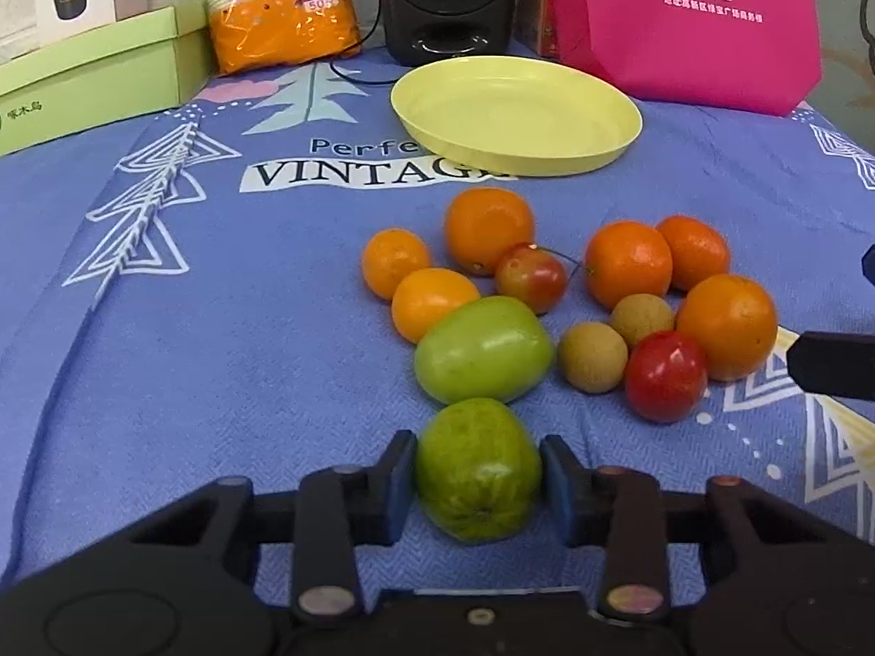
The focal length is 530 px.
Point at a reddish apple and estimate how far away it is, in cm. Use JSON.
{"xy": [664, 377], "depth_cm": 16.8}
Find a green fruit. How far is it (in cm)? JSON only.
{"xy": [477, 457], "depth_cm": 13.0}
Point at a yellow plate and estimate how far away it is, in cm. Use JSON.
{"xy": [508, 116], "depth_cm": 37.9}
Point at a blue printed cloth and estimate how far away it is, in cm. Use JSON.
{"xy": [170, 323], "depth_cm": 20.7}
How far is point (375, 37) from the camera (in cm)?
51.9
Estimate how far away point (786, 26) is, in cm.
42.4
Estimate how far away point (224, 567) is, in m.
0.065
